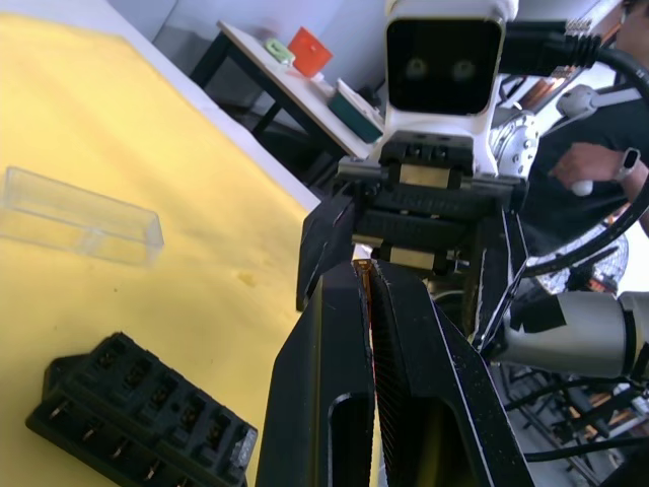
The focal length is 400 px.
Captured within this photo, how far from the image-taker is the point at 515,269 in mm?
118

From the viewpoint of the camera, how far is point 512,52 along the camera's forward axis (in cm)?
13.5

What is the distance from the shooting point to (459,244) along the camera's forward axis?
0.16m

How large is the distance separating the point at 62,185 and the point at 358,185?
22.7 cm

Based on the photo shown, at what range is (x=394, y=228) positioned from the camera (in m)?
0.16

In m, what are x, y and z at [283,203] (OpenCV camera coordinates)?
(-0.055, -0.045, 0.542)

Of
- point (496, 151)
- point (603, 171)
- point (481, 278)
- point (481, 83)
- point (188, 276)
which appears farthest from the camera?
point (603, 171)

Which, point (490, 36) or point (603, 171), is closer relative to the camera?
point (490, 36)

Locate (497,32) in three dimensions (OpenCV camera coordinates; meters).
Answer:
(0.057, -0.066, 0.130)

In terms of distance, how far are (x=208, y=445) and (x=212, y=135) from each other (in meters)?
0.45

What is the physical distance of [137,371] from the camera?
181mm

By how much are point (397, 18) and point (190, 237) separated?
25.2 centimetres

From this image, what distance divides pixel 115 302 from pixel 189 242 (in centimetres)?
9.9

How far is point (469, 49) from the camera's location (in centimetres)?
13.8

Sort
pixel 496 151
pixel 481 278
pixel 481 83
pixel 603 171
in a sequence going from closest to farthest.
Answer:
pixel 481 278
pixel 481 83
pixel 496 151
pixel 603 171

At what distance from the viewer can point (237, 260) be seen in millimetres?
361

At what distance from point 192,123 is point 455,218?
18.16 inches

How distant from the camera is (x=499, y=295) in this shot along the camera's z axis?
11.1cm

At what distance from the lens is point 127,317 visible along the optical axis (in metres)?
0.23

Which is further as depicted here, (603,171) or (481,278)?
(603,171)

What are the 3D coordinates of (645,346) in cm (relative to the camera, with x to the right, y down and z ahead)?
(23.9, 8.2, 29.1)

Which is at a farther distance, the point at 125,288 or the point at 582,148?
the point at 582,148

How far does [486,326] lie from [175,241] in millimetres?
265
